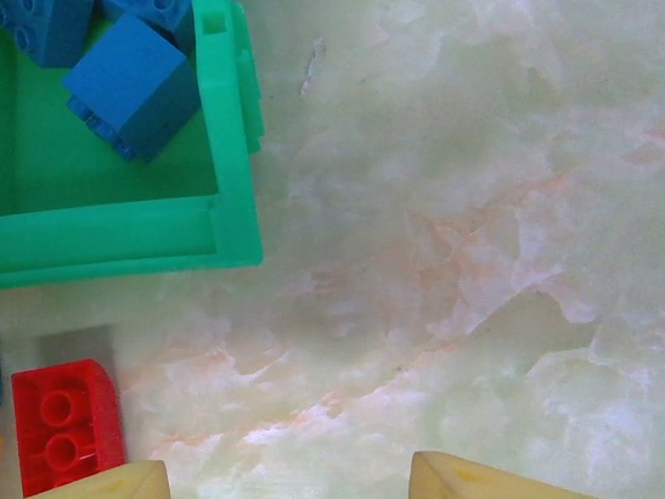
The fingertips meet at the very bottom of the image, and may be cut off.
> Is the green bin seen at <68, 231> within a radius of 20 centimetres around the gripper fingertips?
yep
